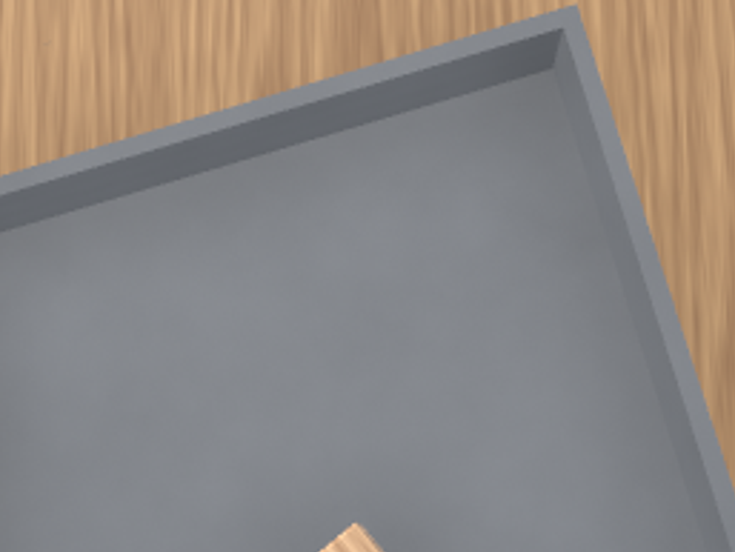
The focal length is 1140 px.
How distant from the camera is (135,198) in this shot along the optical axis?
0.393 metres

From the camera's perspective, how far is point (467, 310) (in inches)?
14.90

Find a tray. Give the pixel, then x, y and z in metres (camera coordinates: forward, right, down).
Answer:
(496,456), at (0.366, 0.042, 0.058)

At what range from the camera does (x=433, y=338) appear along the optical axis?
1.236 ft

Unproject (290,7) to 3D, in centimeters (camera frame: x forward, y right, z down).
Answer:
(41.0, -2.7, -9.2)

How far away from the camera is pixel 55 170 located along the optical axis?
365 mm

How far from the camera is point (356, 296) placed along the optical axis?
0.381 meters

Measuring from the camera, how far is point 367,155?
1.288 feet

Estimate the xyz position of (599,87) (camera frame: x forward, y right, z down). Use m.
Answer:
(0.362, 0.071, -0.057)

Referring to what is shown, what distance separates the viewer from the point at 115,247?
39.0 cm

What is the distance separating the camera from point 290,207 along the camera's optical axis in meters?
0.390
